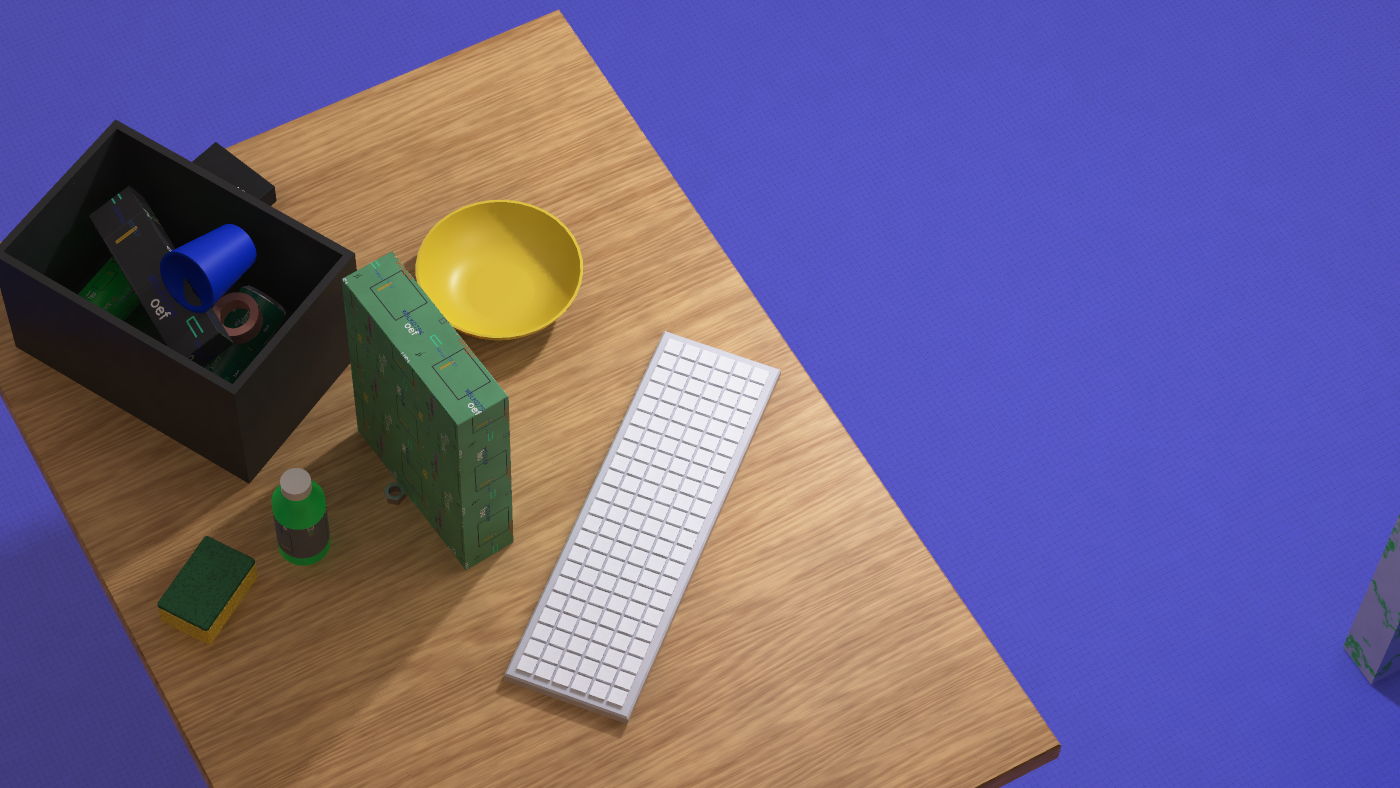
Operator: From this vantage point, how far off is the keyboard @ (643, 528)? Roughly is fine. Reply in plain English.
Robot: I'd estimate 3.3 metres.
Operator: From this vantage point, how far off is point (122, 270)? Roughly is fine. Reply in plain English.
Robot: I'd estimate 3.3 metres.
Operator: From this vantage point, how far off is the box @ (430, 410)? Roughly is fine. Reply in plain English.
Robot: I'd estimate 3.1 metres.
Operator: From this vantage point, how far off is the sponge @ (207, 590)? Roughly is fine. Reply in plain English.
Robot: I'd estimate 3.2 metres.
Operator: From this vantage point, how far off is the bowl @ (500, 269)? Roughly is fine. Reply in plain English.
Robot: I'd estimate 3.4 metres.
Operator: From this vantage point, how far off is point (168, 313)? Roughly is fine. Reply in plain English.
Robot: I'd estimate 3.3 metres.
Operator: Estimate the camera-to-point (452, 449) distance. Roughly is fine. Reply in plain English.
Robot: Point (452, 449) sits about 3.1 metres away.
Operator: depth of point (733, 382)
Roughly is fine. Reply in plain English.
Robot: I'd estimate 3.4 metres.
